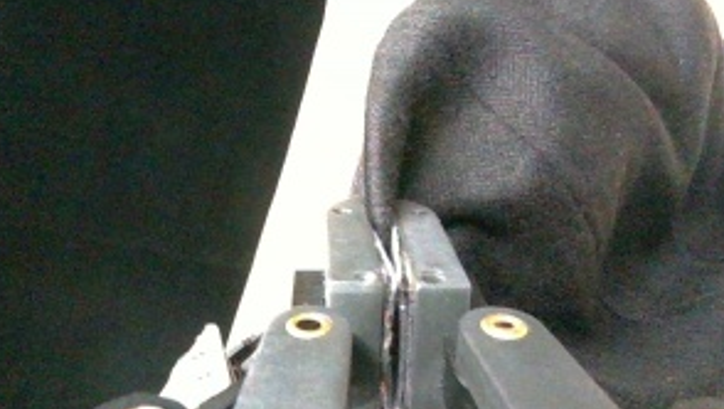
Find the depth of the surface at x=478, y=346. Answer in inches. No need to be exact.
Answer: The surface at x=478, y=346 sits about 3 inches away.
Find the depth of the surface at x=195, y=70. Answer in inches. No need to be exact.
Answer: The surface at x=195, y=70 sits about 47 inches away.
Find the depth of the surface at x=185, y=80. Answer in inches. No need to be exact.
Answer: The surface at x=185, y=80 sits about 47 inches away.
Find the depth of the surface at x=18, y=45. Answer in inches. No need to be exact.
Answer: The surface at x=18, y=45 sits about 38 inches away.
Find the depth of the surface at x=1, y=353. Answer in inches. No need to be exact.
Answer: The surface at x=1, y=353 sits about 42 inches away.
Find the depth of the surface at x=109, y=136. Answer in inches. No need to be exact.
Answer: The surface at x=109, y=136 sits about 43 inches away.
